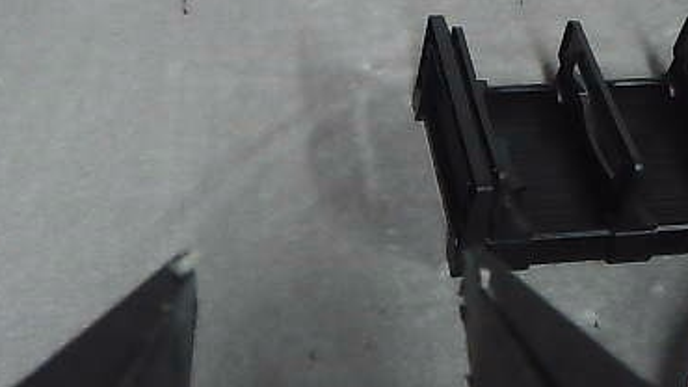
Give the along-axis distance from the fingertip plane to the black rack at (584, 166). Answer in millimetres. In the gripper's forward direction, the gap from the tips to the black rack at (584, 166) measures 336 millimetres.
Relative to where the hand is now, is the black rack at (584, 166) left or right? To reach the black rack at (584, 166), the hand has to go right.
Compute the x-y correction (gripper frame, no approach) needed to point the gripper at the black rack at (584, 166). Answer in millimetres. To center the black rack at (584, 166) on the tool axis, the gripper moves 145 millimetres to the right and 150 millimetres down.
